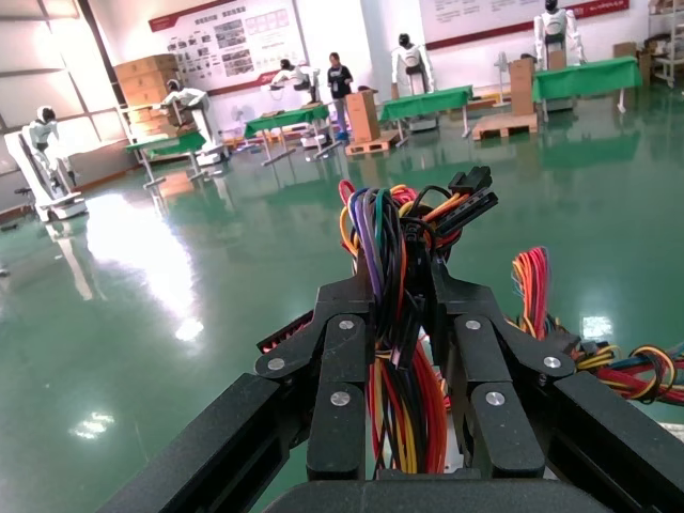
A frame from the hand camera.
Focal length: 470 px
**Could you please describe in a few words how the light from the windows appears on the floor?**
Bright, glaring reflections

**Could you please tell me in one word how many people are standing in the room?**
One

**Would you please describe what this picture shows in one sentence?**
A black gripper holds a bundle of colorful wires in a large room with a shiny green floor, where white robots, green-covered tables and a person are visible in the background.

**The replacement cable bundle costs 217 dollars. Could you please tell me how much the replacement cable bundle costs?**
The replacement cable bundle costs 217 dollars.

**Estimate depth: the glossy green floor near 682,214.**
2.92 meters

**Tell me how far it is between the spot at 221,250 and the glossy green floor near 682,214.**
3.47 meters

